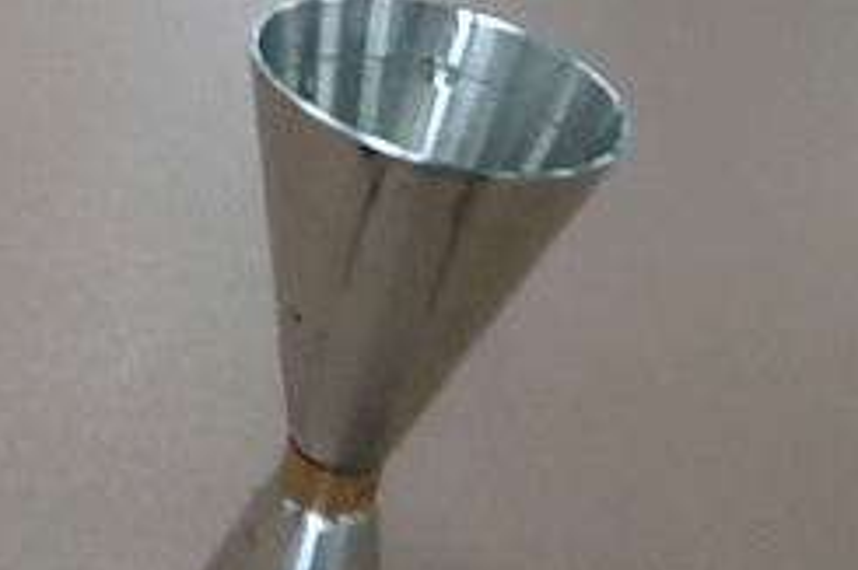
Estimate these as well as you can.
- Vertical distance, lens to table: 0.178 metres
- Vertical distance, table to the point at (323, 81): 0.106 metres
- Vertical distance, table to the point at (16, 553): 0.000 metres
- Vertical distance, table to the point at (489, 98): 0.106 metres
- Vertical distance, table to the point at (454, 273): 0.098 metres
